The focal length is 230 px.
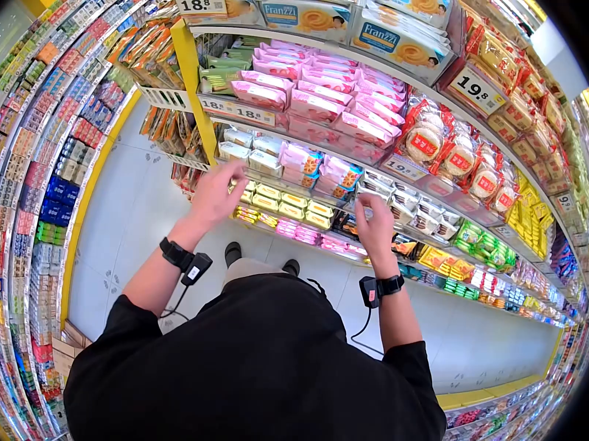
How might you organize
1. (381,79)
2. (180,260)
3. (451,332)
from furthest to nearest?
(451,332) > (381,79) > (180,260)

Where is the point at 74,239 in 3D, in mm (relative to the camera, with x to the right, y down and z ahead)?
(-2141, 176, 1419)

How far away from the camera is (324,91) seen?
1.218ft

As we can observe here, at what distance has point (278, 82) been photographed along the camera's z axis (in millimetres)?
369

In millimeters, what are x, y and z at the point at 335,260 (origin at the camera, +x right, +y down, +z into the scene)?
(308, 303, 1674)

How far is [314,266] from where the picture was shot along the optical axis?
5.312 feet

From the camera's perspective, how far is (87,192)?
1.487 m

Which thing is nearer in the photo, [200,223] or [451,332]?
[200,223]

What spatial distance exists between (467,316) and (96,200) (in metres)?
3.811

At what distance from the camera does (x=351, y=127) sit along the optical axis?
0.378 m

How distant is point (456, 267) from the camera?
0.938 meters

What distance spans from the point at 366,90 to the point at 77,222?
249.1cm

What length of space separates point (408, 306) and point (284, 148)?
49.9 centimetres

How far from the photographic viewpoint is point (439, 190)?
46.7 cm

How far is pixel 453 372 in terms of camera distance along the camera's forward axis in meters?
1.696

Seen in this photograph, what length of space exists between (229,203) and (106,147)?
2154 mm

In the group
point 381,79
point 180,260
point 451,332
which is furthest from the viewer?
point 451,332

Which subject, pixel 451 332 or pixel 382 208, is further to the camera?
pixel 451 332

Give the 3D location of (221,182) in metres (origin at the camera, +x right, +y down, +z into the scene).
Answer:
(-0.130, -0.070, 0.389)

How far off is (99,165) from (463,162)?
254.9cm

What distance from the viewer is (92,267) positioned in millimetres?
1480

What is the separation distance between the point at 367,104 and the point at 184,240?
42.5cm
